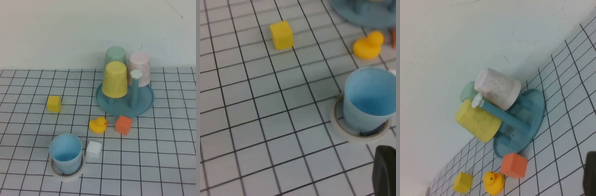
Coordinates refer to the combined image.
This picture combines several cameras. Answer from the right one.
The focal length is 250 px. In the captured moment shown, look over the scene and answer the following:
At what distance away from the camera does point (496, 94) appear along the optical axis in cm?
44.9

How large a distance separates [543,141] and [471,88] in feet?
0.59

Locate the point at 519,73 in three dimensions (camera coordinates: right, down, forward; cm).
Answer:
(5.1, -5.8, 58.2)

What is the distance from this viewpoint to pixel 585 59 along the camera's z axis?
1.431 feet

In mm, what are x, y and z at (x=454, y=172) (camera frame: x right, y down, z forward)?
(-119, 203, 677)

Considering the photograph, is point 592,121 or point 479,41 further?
point 479,41

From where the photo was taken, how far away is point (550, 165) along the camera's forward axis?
0.37 metres

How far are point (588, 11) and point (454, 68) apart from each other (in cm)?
31.2

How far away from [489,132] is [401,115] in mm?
323

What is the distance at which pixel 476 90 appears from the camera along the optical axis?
0.47m

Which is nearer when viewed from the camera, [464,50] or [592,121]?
[592,121]

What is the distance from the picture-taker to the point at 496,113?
0.44m

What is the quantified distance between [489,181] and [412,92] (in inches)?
12.44

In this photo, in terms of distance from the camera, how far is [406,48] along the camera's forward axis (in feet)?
1.82

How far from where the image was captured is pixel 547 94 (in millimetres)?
479

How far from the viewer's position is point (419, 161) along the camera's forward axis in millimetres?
774
